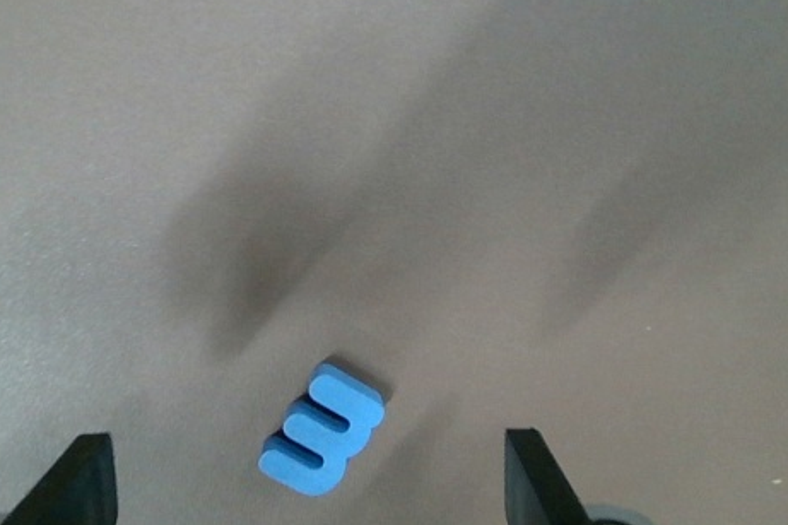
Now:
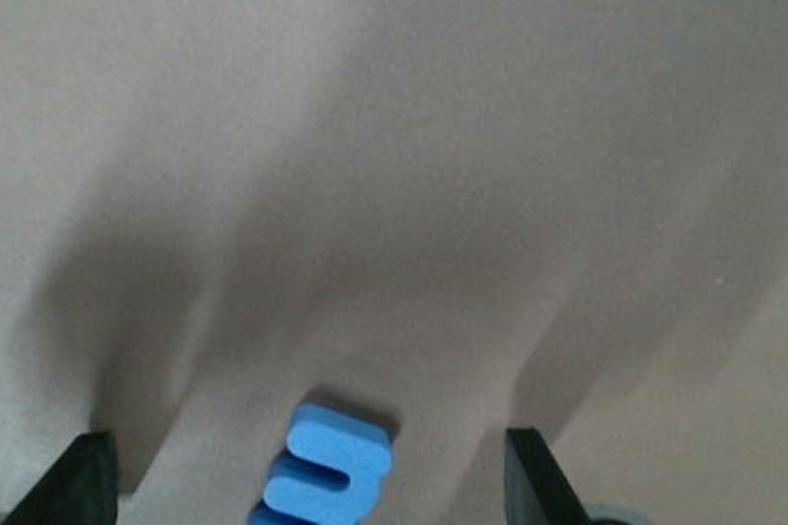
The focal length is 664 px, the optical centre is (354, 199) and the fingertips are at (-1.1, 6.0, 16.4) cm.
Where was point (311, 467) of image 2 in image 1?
[322, 410]
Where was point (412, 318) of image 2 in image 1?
[417, 311]
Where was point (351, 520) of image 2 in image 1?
[344, 456]
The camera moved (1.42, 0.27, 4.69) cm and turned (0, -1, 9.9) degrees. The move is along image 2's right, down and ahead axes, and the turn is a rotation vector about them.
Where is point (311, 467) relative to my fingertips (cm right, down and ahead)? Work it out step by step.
Match in image 1: (322, 410)
Lens distortion: small
With the camera's turn undone = (322, 410) rotated by (0, 1, -9.9) degrees = (370, 411)
Disparity in x = 370 - 311 = 59 px
Pixels from centre = 370 - 354 = 16 px
Depth = (focal length * move right - pixels from centre * move ahead) / disparity = (664 * 1.42 - 16 * 4.69) / 59 = (942.88 - 75.04) / 59 = 867.84 / 59 = 14.7 cm
Right of the camera = (x - centre x) * depth / focal length = (311 - 354) * 14.7 / 664 = -1.0 cm
Down from the camera = (y - centre y) * depth / focal length = (467 - 199) * 14.7 / 664 = 5.9 cm
Offset = (right, down, depth) - fingertips = (-1.0, 5.9, 14.7) - (-1.1, 6.0, 16.4) = (0.1, -0.1, -1.7) cm
Between the fingers? yes
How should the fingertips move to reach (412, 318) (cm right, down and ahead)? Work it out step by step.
Match in image 1: (417, 311)
Lens distortion: small
With the camera's turn undone = (417, 311) rotated by (0, 1, -9.9) degrees = (447, 298)
Disparity in x = 447 - 412 = 35 px
Pixels from centre = 447 - 354 = 93 px
Depth = (focal length * move right - pixels from centre * move ahead) / disparity = (664 * 1.42 - 93 * 4.69) / 35 = (942.88 - 436.17) / 35 = 506.71 / 35 = 14.5 cm
Right of the camera = (x - centre x) * depth / focal length = (412 - 354) * 14.5 / 664 = 1.3 cm
Down from the camera = (y - centre y) * depth / focal length = (318 - 199) * 14.5 / 664 = 2.6 cm
Offset = (right, down, depth) - fingertips = (1.3, 2.6, 14.5) - (-1.1, 6.0, 16.4) = (2.4, -3.4, -1.9) cm
Between the fingers? no
